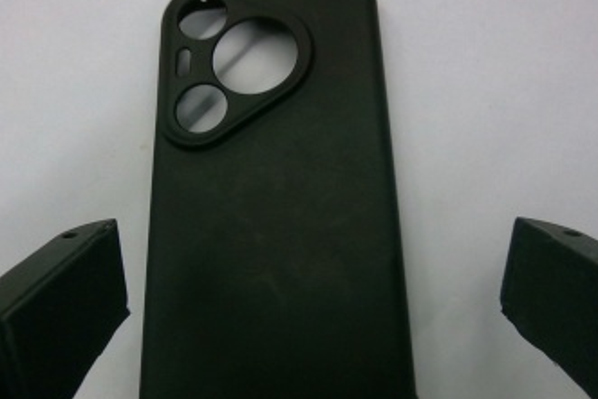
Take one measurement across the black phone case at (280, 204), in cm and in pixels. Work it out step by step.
Real size ≈ 7.7 cm
Opposite edges: (152, 204), (396, 204)
Size in pixels = 396 − 152 = 244 px
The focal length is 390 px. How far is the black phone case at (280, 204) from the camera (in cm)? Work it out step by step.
Depth = focal length × real size ÷ size in pixels = 390 × 7.7 ÷ 244 = 12.3 cm
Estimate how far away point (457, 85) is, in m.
0.136
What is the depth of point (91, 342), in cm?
7.7
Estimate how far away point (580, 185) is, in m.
0.122
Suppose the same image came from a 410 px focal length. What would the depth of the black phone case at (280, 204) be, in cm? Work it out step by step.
Depth = focal length × real size ÷ size in pixels = 410 × 7.7 ÷ 244 = 12.9 cm
